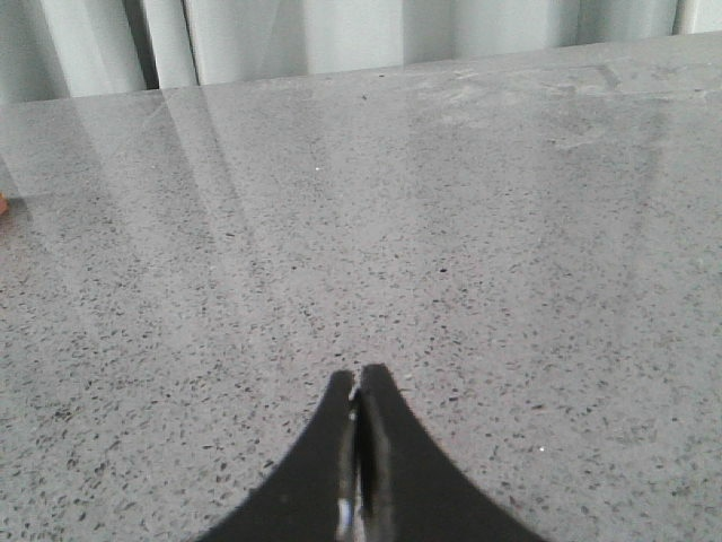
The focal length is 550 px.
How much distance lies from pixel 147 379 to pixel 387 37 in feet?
1.635

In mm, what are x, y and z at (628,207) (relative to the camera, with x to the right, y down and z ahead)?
(146, -27, 300)

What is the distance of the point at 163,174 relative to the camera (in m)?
0.406

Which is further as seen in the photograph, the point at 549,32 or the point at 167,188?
the point at 549,32

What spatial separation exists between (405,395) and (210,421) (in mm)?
70

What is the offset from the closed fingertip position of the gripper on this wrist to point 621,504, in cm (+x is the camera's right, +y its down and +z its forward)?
(7.1, 3.7, 4.1)

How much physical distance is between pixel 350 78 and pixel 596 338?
1.454 ft

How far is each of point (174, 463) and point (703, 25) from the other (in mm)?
684

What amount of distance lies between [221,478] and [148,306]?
0.112 meters

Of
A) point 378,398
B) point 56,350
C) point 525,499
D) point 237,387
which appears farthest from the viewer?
point 56,350

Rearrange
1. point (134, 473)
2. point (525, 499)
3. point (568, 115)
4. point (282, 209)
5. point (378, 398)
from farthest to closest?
point (568, 115)
point (282, 209)
point (134, 473)
point (525, 499)
point (378, 398)

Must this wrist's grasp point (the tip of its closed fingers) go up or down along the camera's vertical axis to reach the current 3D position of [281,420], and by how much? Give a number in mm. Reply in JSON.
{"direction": "down", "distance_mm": 25}

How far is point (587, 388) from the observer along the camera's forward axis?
0.639ft

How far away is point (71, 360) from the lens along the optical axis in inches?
9.23

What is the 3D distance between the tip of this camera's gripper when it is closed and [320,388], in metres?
0.093

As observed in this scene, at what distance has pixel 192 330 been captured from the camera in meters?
0.245

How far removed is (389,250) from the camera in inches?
11.28

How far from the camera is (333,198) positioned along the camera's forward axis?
346 mm

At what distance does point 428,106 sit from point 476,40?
0.626 ft

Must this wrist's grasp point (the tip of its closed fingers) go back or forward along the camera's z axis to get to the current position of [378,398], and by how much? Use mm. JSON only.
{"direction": "back", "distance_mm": 19}

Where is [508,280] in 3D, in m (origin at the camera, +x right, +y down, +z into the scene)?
(0.069, 0.010, 0.254)

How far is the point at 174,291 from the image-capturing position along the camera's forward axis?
10.70 inches

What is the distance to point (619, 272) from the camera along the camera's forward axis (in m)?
0.250

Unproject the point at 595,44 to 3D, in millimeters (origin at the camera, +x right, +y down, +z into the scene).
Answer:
(257, -231, 607)

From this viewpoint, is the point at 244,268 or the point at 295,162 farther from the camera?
the point at 295,162

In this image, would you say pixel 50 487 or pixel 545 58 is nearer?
pixel 50 487

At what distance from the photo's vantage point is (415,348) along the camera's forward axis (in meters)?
0.221
